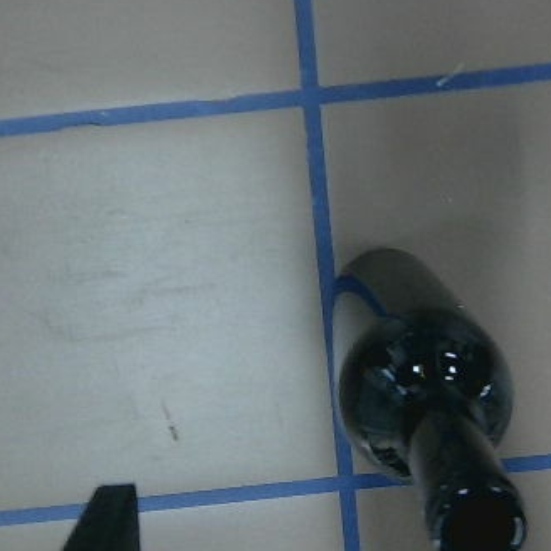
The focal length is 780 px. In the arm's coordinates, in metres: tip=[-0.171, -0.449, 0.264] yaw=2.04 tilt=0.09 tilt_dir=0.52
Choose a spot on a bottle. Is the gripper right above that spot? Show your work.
Bottle: at (424, 377)
Going straight down, the gripper lands at: (330, 231)
Gap right in the image ≈ 0.029 m
Gap up in the image ≈ -0.021 m
Image right, in the arm's axes = (cos(yaw), sin(yaw)) = (cos(2.04), sin(2.04)) = (-0.452, 0.892)
Image up, in the arm's axes = (-sin(yaw), cos(yaw)) = (-0.892, -0.452)
Move = gap right × image right + gap up × image up = 0.029 × (-0.452, 0.892) + (-0.021) × (-0.892, -0.452) = (0.006, 0.035) m
Target = tip + move = (-0.171, -0.449) + (0.006, 0.035) = (-0.165, -0.414) m
Distance to move = √(0.006² + 0.035²) = 0.036 m
Lined up (within 0.02 m)? 0.036 ≥ 0.02, so no
